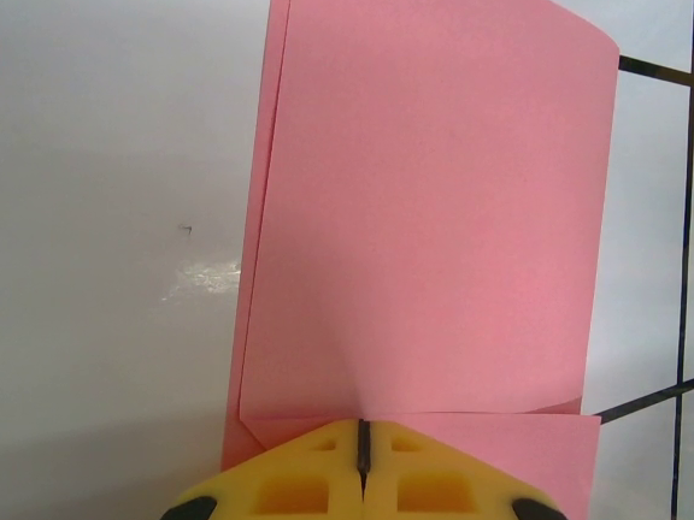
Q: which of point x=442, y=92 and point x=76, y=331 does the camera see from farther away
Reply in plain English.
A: Between point x=442, y=92 and point x=76, y=331, the one lying at greater depth is point x=442, y=92.
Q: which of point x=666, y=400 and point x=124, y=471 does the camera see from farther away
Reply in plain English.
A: Between point x=666, y=400 and point x=124, y=471, the one lying at greater depth is point x=666, y=400.
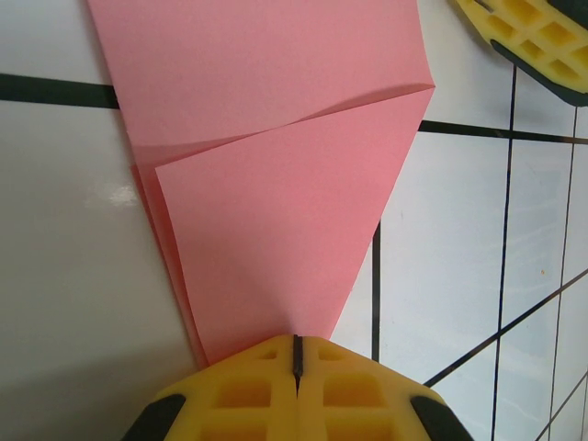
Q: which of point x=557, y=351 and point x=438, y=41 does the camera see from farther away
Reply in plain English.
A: Between point x=557, y=351 and point x=438, y=41, the one lying at greater depth is point x=557, y=351.
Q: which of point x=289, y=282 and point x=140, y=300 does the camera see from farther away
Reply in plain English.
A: Between point x=289, y=282 and point x=140, y=300, the one lying at greater depth is point x=289, y=282.
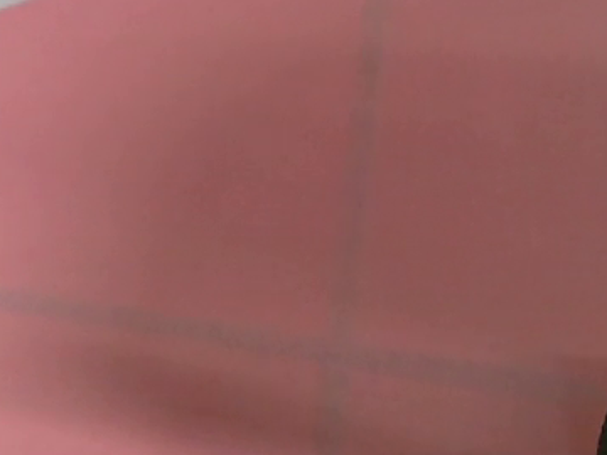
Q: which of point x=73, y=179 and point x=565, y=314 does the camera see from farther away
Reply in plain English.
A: Between point x=73, y=179 and point x=565, y=314, the one lying at greater depth is point x=73, y=179.
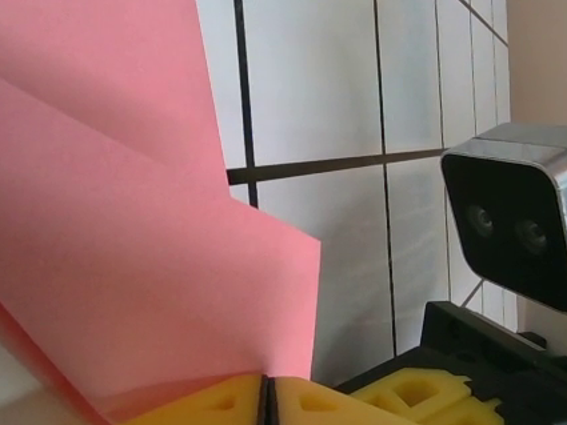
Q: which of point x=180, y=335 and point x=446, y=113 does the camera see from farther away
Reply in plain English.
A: Between point x=180, y=335 and point x=446, y=113, the one lying at greater depth is point x=446, y=113.
